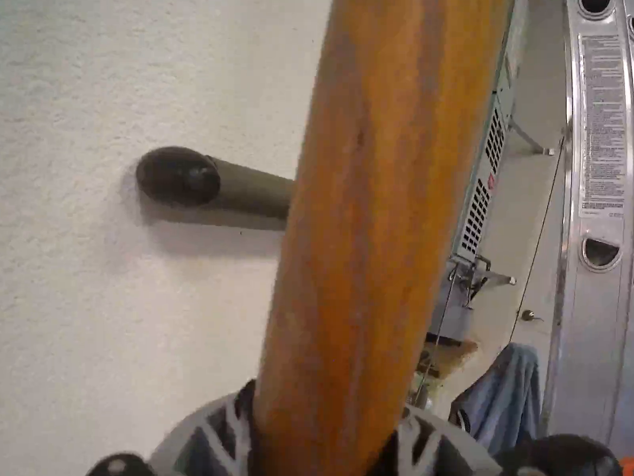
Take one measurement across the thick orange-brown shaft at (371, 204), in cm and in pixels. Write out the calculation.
True size ≈ 3.6 cm
Edge pixels: (296, 188), (454, 223)
Size in the image = √((454 - 296)² + (223 - 188)²) = 162 px
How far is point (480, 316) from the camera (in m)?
2.49
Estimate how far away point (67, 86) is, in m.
0.18
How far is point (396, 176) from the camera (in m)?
0.08
